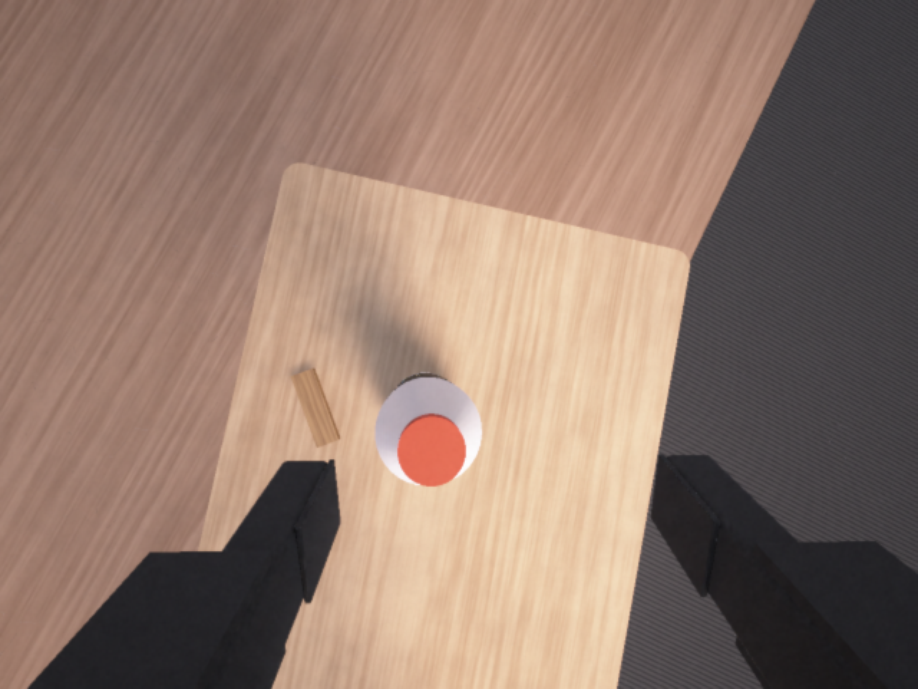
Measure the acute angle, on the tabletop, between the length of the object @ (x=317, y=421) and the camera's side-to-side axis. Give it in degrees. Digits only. 70
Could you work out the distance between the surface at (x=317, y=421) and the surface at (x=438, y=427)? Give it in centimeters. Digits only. 19.5
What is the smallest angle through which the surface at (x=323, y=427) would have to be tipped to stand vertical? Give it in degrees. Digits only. 89
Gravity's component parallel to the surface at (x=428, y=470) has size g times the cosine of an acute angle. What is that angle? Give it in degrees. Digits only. 90
